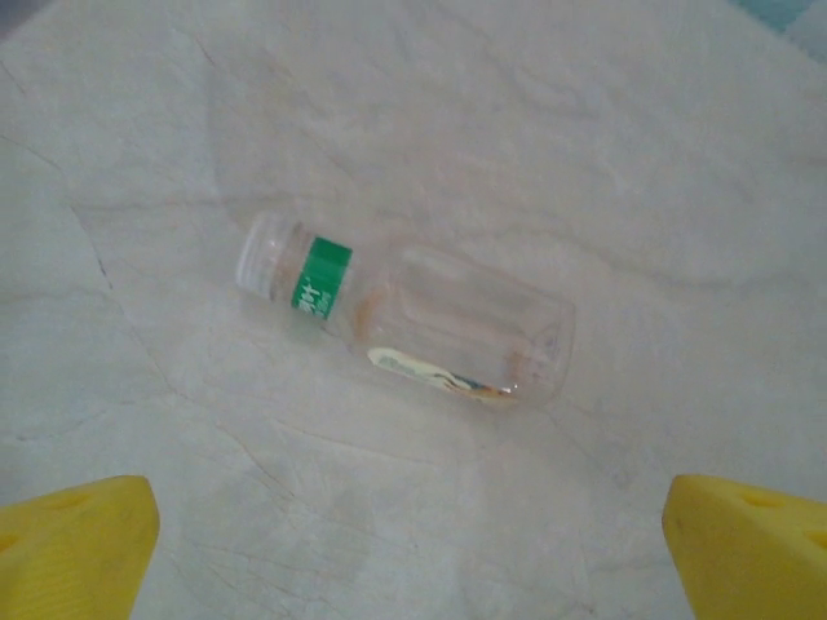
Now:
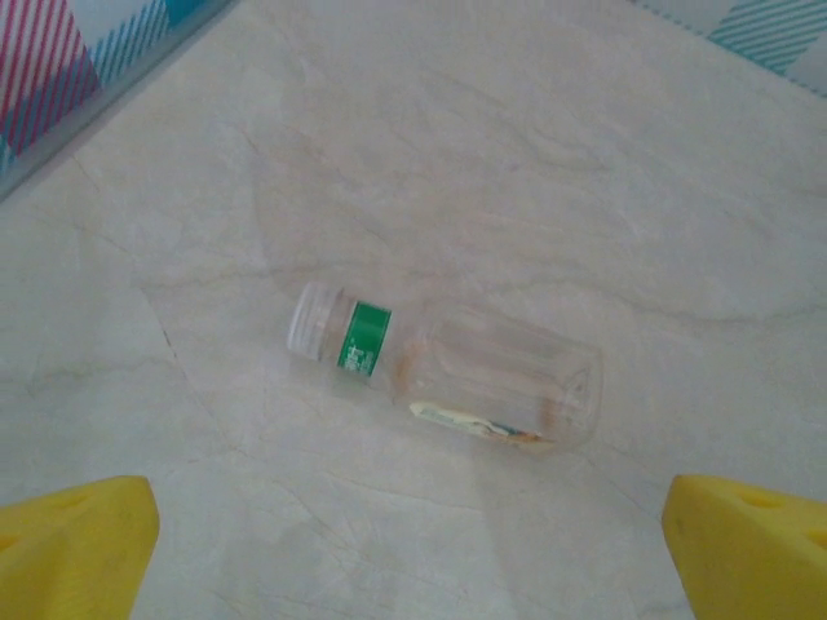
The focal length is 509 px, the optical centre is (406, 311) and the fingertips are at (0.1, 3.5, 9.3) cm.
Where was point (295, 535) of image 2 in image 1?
[237, 484]
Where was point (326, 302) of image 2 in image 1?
[280, 236]
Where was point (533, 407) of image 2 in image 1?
[498, 361]
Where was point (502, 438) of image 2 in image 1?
[464, 392]
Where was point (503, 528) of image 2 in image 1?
[459, 484]
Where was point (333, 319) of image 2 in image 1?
[287, 255]
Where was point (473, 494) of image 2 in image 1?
[431, 448]
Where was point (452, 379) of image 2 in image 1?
[415, 326]
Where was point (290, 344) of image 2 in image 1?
[239, 279]
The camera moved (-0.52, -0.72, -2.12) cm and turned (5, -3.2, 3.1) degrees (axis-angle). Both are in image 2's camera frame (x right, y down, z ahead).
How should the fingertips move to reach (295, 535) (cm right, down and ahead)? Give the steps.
Same point in image 1: (237, 484)
Lens distortion: small
With the camera's turn undone = (237, 484) rotated by (-5, 3.2, -3.1) degrees = (274, 540)
Parallax in x = 274 - 295 = -21 px
Pixels from centre = 274 - 406 = -132 px
Depth = (focal length * move right - pixels from centre * move ahead) / parallax = (509 * (-0.52) - (-132) * (-2.12)) / (-21) = (-264.68 - 279.84) / (-21) = -544.52 / (-21) = 25.9 cm
Right of the camera = (x - centre x) * depth / focal length = (295 - 406) * 25.9 / 509 = -5.6 cm
Down from the camera = (y - centre y) * depth / focal length = (535 - 311) * 25.9 / 509 = 11.4 cm
Offset = (right, down, depth) - fingertips = (-5.6, 11.4, 25.9) - (0.1, 3.5, 9.3) = (-5.7, 7.9, 16.6) cm
If I closed now, would that point be between the fingertips? no
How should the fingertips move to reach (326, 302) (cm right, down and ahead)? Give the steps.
Same point in image 1: (280, 236)
Lens distortion: small
With the camera's turn undone = (280, 236) rotated by (-5, 3.2, -3.1) degrees = (308, 288)
Parallax in x = 308 - 326 = -18 px
Pixels from centre = 308 - 406 = -98 px
Depth = (focal length * move right - pixels from centre * move ahead) / parallax = (509 * (-0.52) - (-98) * (-2.12)) / (-18) = (-264.68 - 207.76) / (-18) = -472.44 / (-18) = 26.2 cm
Right of the camera = (x - centre x) * depth / focal length = (326 - 406) * 26.2 / 509 = -4.1 cm
Down from the camera = (y - centre y) * depth / focal length = (302 - 311) * 26.2 / 509 = -0.5 cm
Offset = (right, down, depth) - fingertips = (-4.1, -0.5, 26.2) - (0.1, 3.5, 9.3) = (-4.2, -4.0, 16.9) cm
If I closed now, would that point be between the fingertips? no
